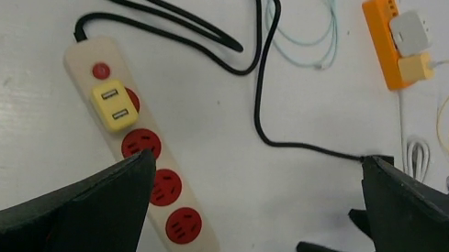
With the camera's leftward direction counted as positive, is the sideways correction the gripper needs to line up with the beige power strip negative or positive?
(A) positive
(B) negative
A
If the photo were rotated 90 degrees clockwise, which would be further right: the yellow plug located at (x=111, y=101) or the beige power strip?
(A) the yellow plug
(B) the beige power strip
B
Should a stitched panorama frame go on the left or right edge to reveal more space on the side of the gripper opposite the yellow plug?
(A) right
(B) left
A
